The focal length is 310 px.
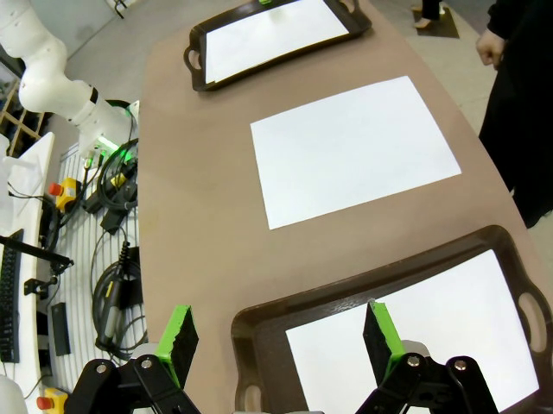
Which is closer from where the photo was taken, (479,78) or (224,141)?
(224,141)

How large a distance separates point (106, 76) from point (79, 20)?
189.8 cm

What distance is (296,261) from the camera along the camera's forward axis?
16.82 inches

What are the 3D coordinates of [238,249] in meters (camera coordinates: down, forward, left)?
(0.050, 0.460, 0.058)

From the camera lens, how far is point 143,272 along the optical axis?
499 mm

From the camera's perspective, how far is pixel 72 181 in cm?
81.2

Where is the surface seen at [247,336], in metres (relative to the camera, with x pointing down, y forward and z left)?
(0.161, 0.392, 0.041)

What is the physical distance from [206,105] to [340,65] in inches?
11.03

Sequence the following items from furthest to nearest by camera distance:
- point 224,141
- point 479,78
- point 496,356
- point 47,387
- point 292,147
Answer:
point 479,78, point 47,387, point 224,141, point 292,147, point 496,356

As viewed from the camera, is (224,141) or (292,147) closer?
(292,147)

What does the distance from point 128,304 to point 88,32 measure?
490.8 centimetres

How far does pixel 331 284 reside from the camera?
39.1 centimetres

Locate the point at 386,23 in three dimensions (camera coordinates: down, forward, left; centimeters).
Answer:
(-41.1, 54.7, -23.2)

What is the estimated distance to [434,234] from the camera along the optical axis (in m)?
0.382

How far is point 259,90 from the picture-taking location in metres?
0.567

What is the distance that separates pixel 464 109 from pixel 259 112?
1344 millimetres

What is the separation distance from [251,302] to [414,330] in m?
0.224

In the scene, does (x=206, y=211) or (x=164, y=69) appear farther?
(x=164, y=69)

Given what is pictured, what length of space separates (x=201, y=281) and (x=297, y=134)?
0.281 metres

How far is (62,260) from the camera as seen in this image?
0.637 meters

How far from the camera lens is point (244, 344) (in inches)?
15.17

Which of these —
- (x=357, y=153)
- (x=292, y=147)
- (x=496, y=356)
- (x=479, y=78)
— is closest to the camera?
(x=496, y=356)

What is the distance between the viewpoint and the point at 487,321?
31.5 cm
